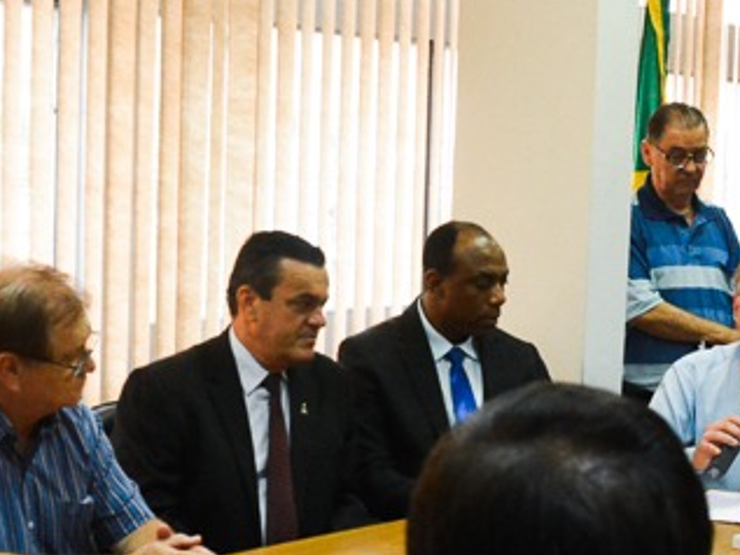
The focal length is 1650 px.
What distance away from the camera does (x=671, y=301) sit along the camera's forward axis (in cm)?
544

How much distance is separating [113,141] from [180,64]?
1.11 feet

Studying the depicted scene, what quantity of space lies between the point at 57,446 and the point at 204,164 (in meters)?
1.80

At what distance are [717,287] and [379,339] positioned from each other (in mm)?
1559

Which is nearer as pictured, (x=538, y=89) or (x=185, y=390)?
(x=185, y=390)

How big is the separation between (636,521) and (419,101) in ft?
15.6

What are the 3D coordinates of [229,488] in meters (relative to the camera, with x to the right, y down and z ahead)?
(-0.32, 0.49, 3.77)

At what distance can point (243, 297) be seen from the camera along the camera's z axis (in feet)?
12.6

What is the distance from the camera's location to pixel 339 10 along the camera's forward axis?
5.34 m

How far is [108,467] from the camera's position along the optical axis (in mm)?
3272

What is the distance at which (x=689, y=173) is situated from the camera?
5.31 metres

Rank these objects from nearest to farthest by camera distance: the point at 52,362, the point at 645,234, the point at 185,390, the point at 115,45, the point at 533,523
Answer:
the point at 533,523 < the point at 52,362 < the point at 185,390 < the point at 115,45 < the point at 645,234

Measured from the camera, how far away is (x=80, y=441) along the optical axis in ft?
10.6

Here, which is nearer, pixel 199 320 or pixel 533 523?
pixel 533 523

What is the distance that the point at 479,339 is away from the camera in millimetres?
4554

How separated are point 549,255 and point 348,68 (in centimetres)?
89

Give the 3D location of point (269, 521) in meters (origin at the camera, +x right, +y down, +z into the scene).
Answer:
(-0.24, 0.57, 3.85)

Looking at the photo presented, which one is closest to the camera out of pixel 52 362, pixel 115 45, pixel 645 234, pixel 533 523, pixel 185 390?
pixel 533 523

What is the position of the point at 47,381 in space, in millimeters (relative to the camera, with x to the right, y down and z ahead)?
(-593, 191, 3015)

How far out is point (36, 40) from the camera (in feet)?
14.4

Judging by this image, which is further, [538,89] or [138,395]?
[538,89]

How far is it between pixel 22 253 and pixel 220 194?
2.51 ft

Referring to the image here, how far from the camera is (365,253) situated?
18.0 ft
